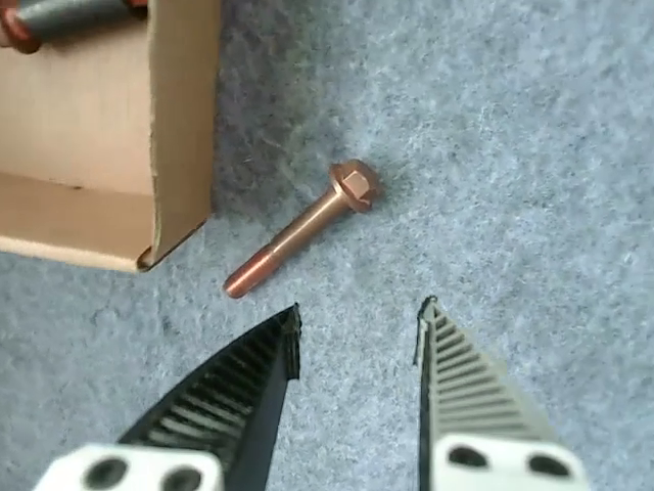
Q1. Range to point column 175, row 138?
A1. 5.3 in.

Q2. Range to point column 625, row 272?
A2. 6.5 in.

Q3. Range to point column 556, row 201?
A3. 6.3 in.

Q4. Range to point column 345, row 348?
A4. 7.7 in.

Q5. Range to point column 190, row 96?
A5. 5.6 in.

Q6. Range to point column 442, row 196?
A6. 6.5 in.

